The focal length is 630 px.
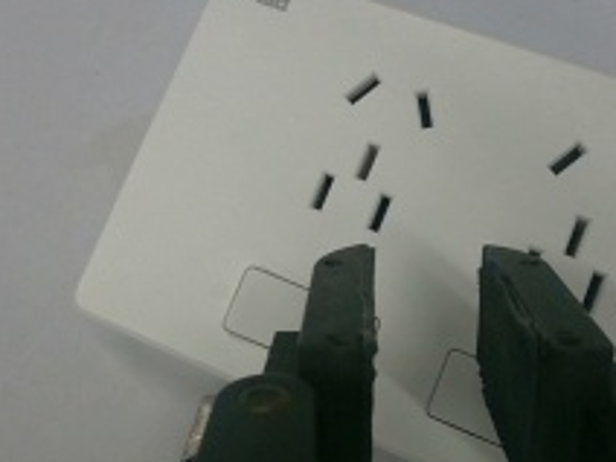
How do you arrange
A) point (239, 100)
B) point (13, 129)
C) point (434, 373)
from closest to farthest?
point (434, 373), point (239, 100), point (13, 129)

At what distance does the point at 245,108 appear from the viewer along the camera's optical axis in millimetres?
139

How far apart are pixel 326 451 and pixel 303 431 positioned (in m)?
0.01

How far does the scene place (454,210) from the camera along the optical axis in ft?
0.41

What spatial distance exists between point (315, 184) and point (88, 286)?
5.3 cm

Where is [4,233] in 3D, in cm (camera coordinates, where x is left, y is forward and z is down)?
(7.9, 17.4, 0.1)

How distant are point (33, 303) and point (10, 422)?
3.0cm

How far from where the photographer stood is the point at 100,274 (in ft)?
0.46

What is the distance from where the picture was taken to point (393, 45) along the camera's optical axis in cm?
13.4

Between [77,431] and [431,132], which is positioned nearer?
[431,132]

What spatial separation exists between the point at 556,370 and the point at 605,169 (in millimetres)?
64

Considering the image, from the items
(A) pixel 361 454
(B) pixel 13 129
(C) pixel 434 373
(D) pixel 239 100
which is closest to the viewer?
(A) pixel 361 454

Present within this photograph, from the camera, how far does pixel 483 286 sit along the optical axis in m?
0.11

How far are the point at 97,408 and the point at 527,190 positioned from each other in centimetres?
11.3

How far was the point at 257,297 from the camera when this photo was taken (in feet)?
0.42

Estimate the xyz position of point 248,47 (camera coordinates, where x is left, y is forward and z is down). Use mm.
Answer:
(12, 142, -40)

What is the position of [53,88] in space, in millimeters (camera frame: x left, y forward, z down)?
(68, 180, -38)

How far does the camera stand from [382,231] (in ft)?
0.41

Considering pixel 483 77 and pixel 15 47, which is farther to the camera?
pixel 15 47

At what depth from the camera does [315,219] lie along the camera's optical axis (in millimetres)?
130

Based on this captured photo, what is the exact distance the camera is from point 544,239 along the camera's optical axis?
0.12 meters
